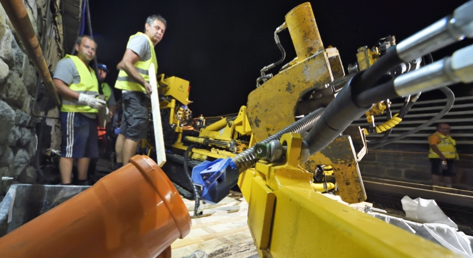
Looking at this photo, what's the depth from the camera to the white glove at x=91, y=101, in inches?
94.3 inches

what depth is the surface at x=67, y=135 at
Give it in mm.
2402 millimeters

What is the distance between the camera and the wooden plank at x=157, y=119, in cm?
221.0 centimeters

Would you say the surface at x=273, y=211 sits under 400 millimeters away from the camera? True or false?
False

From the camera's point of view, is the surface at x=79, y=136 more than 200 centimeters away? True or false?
True

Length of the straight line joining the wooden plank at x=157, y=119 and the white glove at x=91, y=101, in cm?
74.9 centimeters

